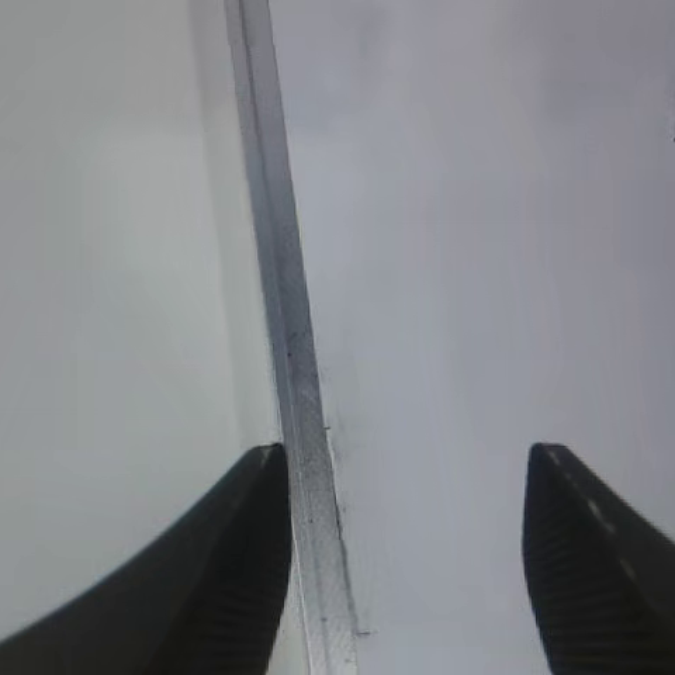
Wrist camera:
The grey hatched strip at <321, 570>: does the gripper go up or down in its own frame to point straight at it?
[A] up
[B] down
B
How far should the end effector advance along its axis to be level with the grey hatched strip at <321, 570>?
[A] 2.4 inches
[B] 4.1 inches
B
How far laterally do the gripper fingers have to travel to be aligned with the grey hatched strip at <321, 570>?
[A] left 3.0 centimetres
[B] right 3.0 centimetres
A
